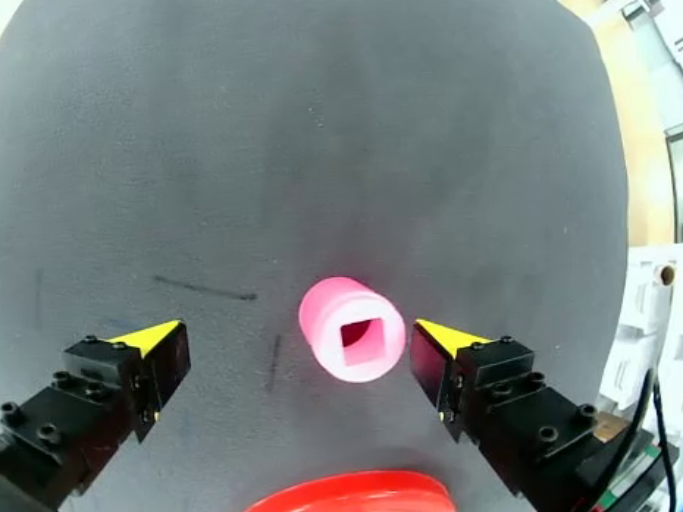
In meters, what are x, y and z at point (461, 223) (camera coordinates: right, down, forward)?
(0.070, -0.017, 0.171)

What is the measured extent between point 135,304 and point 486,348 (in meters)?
0.165

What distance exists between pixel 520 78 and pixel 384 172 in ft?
0.470

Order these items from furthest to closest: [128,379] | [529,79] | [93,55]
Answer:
1. [529,79]
2. [93,55]
3. [128,379]

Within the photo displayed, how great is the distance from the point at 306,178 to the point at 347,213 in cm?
2.8

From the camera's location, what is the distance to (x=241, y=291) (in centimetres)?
15.2

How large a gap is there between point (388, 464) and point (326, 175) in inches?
7.36

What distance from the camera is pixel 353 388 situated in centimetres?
16.4

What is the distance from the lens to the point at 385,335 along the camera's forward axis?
0.370 feet

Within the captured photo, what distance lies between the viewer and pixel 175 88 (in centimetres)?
14.0

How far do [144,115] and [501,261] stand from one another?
23.1 centimetres

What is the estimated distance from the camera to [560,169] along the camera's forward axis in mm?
185

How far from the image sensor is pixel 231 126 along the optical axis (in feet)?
0.482

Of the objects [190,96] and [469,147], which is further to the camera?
[469,147]

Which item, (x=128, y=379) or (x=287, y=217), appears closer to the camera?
(x=128, y=379)

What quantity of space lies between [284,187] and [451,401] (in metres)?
0.124

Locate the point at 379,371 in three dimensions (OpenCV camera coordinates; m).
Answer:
(0.015, 0.044, 0.113)

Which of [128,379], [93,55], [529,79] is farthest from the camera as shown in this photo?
[529,79]

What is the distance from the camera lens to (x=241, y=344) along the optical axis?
15.3cm

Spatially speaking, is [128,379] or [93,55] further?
[93,55]

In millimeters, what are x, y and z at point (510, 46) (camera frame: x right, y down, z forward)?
(139, -157, 175)

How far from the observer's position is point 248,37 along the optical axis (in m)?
0.145

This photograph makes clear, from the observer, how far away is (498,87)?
0.569 ft
